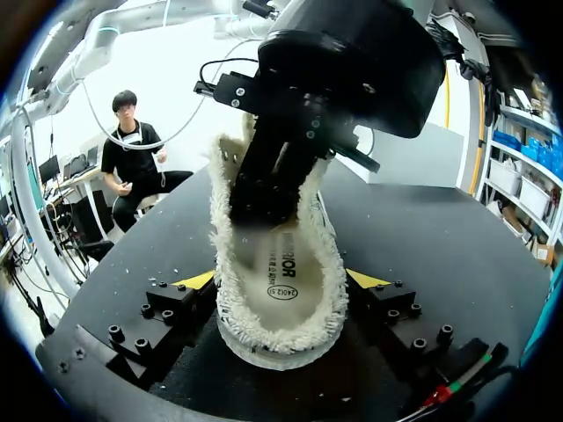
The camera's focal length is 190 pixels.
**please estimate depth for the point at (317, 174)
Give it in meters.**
0.117 m

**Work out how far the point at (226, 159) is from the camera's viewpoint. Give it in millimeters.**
120 mm

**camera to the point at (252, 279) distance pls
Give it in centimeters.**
10.0 cm

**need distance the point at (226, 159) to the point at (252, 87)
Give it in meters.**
0.053 m

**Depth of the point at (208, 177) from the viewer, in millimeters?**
376 mm

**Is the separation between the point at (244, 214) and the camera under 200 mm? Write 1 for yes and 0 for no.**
1

